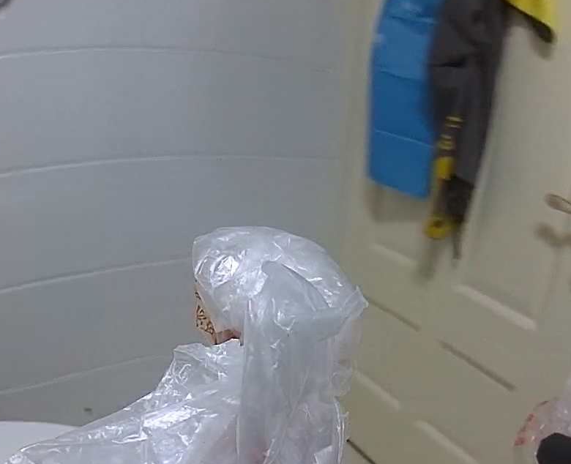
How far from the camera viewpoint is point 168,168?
1.053m

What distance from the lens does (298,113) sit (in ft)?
3.725

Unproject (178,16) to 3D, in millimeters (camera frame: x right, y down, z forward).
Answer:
(-236, -522, 977)

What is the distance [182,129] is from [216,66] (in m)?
0.172

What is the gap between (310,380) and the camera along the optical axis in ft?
0.291

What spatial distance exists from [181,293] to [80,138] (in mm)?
463

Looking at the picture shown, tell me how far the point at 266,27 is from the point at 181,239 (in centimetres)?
57.0

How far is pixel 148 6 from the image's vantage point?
3.099ft

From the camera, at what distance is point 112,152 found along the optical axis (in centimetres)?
99.6

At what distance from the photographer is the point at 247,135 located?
110.5 cm

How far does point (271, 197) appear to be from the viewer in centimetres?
116.3

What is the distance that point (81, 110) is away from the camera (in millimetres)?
946

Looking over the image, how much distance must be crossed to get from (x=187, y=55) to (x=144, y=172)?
295mm

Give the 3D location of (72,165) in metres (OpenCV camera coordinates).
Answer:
(-0.477, -0.175, 0.965)

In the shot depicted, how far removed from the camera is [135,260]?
106.8cm

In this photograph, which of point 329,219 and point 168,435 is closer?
point 168,435

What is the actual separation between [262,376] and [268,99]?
1078 millimetres

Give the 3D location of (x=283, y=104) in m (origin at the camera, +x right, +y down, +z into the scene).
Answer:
(-0.002, -0.322, 1.115)

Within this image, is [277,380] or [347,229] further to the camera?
[347,229]

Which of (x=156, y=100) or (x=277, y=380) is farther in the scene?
(x=156, y=100)

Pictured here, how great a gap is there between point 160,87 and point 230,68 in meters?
0.171
